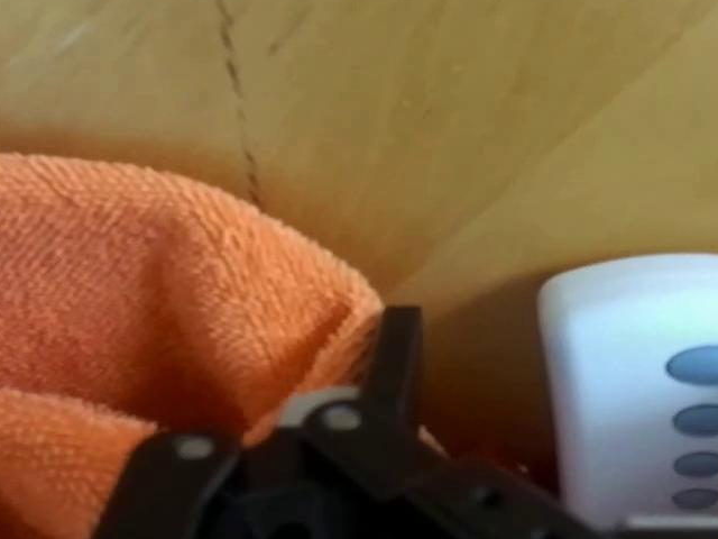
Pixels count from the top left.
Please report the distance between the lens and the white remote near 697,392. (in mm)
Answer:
The white remote near 697,392 is at a depth of 152 millimeters.
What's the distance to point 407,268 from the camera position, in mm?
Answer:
From where the picture was taken, point 407,268 is about 174 millimeters away.
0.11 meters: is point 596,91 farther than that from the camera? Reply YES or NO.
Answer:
YES
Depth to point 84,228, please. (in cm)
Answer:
The camera sees point 84,228 at a depth of 16.1 centimeters.
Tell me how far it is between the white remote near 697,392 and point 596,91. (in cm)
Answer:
Straight-line distance, the white remote near 697,392 to point 596,91: 6.1 centimeters.
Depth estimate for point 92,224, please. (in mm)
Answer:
From where the picture was taken, point 92,224 is about 160 millimeters away.
